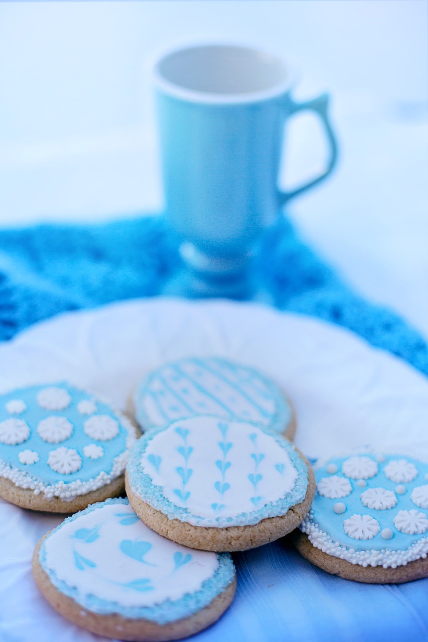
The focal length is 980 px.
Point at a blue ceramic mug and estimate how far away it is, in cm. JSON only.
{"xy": [226, 154], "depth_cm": 52.6}
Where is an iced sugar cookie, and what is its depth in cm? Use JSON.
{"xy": [218, 483], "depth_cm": 41.9}
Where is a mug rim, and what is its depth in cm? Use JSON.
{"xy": [215, 95], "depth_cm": 52.4}
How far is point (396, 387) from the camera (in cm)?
49.0
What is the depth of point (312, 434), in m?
0.488
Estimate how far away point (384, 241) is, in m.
0.618
